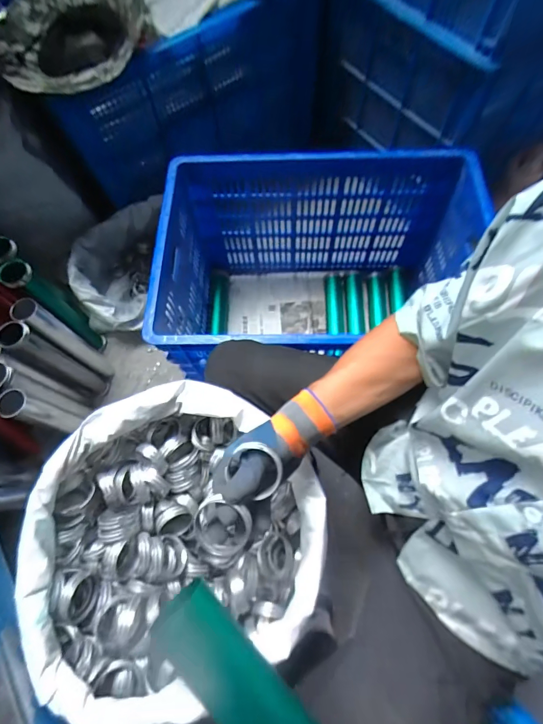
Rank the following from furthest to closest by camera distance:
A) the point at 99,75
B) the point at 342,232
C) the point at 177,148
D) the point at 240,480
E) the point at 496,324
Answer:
the point at 177,148 → the point at 342,232 → the point at 99,75 → the point at 240,480 → the point at 496,324

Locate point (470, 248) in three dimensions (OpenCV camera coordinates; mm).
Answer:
(426, -242, 773)

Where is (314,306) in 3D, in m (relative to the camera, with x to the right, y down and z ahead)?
(0.127, -0.166, 1.073)

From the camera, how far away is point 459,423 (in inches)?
12.90

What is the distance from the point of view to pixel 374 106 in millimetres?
1002

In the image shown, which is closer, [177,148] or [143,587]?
[143,587]

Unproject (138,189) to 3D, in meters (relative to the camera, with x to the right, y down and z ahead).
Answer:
(-0.374, -0.483, 1.012)

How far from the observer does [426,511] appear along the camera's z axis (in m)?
0.432

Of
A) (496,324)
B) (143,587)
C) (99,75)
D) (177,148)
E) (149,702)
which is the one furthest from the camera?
(177,148)

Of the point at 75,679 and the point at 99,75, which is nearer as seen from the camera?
the point at 75,679

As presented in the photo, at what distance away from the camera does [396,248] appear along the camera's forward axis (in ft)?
3.295

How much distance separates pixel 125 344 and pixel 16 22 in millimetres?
755

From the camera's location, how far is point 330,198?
0.835m

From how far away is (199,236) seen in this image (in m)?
0.968

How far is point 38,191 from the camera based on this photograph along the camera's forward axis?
0.935 m

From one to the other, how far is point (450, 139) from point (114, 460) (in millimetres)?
992

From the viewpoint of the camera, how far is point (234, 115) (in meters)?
1.048

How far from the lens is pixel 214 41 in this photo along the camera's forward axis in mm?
772

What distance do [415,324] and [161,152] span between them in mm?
927

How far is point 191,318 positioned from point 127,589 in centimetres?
57.1

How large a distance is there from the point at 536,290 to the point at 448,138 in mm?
799

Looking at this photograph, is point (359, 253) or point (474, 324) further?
point (359, 253)

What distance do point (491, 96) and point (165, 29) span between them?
0.748 meters
